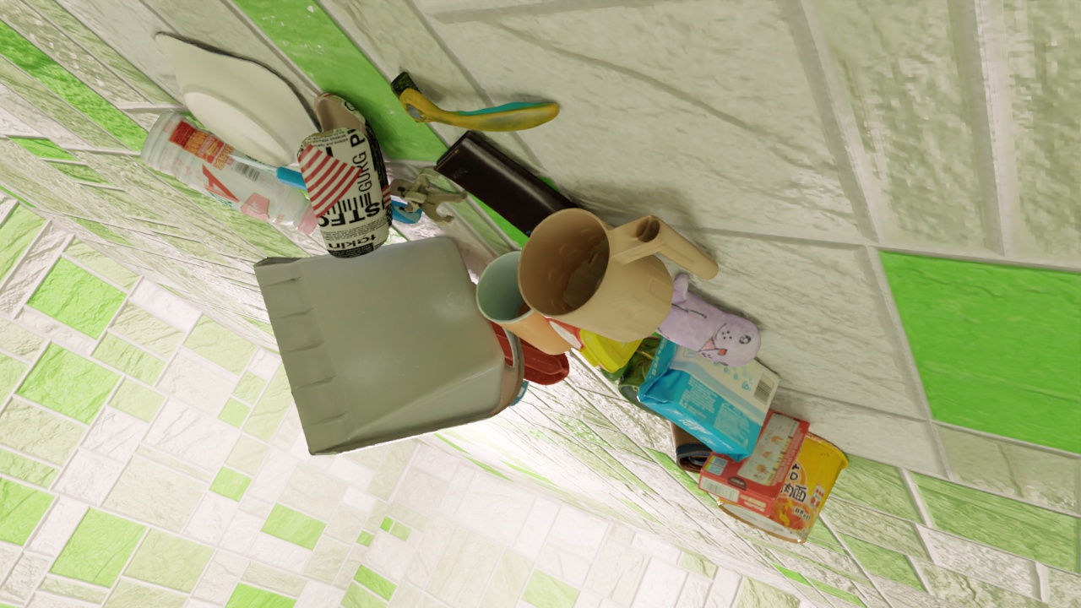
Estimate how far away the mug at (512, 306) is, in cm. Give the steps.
Edges: (498, 257), (553, 355)
True size parallel to the image plane ~ 11.7 cm
Size in pixels = sqrt((553 - 498)**2 + (355 - 257)**2) = 112 px
Focal length ~ 770 px
Distance = focal length * true size / size in pixels = 770 * 11.7 / 112 = 80.4 cm
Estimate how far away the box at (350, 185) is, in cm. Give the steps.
Edges: (321, 94), (367, 253)
True size parallel to the image plane ~ 14.8 cm
Size in pixels = sqrt((367 - 321)**2 + (253 - 94)**2) = 166 px
Distance = focal length * true size / size in pixels = 770 * 14.8 / 166 = 68.7 cm
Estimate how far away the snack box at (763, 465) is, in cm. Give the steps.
Edges: (772, 410), (731, 503)
True size parallel to the image plane ~ 10.6 cm
Size in pixels = sqrt((772 - 731)**2 + (503 - 410)**2) = 102 px
Distance = focal length * true size / size in pixels = 770 * 10.6 / 102 = 80.0 cm
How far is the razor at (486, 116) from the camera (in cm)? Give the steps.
Edges: (390, 84), (555, 117)
True size parallel to the image plane ~ 11.7 cm
Size in pixels = sqrt((555 - 390)**2 + (117 - 84)**2) = 168 px
Distance = focal length * true size / size in pixels = 770 * 11.7 / 168 = 53.6 cm
